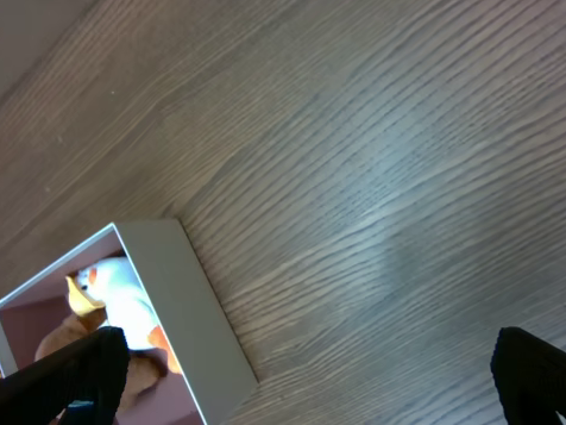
- Estimate depth: the brown plush toy. [mm] Digits only.
= 383
- The white duck plush: how far in front of the fingers, along the direction the hand points? [mm] Digits only.
= 233
- What's the sideways correction so the jaws line up with the brown plush toy? [mm] Digits only. Count left as positive.
= 229
- right shift needed to reach the white duck plush? True or false?
= false
